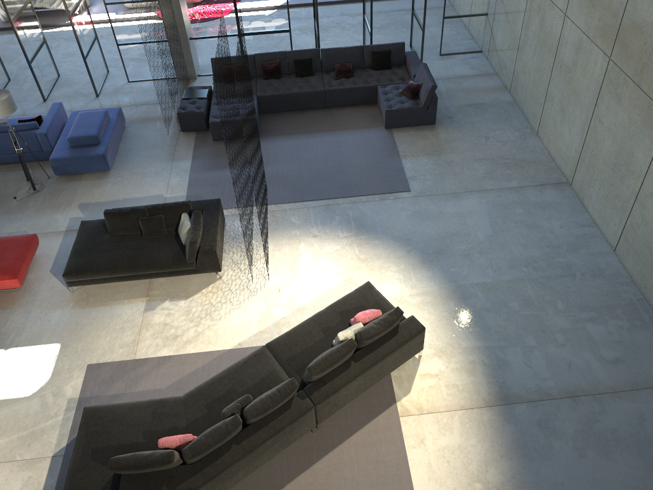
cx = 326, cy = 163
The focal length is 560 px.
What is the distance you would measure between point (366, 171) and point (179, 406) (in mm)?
4793

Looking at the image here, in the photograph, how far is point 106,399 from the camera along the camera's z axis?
6.44 m

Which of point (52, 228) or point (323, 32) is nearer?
point (52, 228)

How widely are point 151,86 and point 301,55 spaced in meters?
3.39

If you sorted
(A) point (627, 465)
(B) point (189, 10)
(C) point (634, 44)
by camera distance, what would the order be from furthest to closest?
(B) point (189, 10) > (C) point (634, 44) > (A) point (627, 465)

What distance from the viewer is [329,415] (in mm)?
6015

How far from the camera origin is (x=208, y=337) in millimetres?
7046

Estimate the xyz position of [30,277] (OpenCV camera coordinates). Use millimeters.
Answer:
(-4190, 1624, 7933)

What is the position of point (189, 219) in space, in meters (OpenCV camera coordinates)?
(-1.90, 0.78, 7.79)

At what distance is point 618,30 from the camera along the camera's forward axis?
285 inches

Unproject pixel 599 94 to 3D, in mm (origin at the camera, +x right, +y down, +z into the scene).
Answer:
(3826, -969, 7853)

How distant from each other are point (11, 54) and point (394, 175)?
9.98m

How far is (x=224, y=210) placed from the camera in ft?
29.0

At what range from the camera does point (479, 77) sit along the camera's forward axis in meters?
11.6

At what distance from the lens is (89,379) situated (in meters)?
6.65

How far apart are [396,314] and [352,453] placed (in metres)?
1.50

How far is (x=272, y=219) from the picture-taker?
8636mm

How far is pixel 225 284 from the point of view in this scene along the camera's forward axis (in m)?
7.68

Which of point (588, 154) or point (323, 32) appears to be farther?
point (323, 32)

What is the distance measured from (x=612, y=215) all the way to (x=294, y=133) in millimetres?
5399

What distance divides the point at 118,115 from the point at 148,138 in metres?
0.68

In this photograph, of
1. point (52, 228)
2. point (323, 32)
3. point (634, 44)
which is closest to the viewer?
point (634, 44)

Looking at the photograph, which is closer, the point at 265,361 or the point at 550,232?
the point at 265,361
